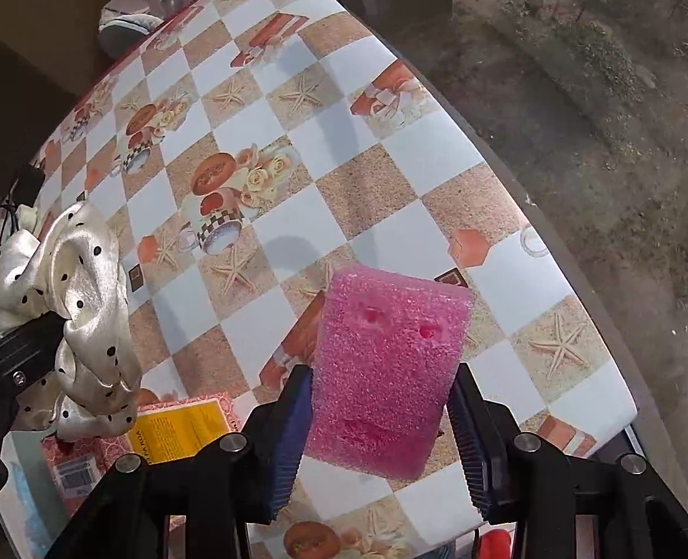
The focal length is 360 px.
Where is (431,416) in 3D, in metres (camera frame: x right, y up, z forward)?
(0.026, -0.042, 0.103)

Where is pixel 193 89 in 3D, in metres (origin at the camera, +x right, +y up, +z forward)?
(-0.186, 0.225, 0.368)

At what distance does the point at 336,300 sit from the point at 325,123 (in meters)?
0.25

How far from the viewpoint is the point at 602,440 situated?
209 millimetres

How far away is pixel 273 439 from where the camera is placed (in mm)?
82

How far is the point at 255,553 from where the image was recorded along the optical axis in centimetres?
25.6

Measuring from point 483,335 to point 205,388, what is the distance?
238 millimetres

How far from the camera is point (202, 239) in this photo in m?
0.33

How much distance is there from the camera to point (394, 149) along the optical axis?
0.954 feet

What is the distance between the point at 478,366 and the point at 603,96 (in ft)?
3.60

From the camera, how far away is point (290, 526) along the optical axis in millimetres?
255

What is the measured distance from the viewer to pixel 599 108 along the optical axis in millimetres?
805

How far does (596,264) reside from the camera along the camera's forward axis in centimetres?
73.6

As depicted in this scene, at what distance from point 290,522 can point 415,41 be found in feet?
4.03

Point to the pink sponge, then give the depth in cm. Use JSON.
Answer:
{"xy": [386, 369], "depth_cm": 10.4}

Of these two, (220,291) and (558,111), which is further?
(558,111)

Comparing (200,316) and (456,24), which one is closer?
(200,316)
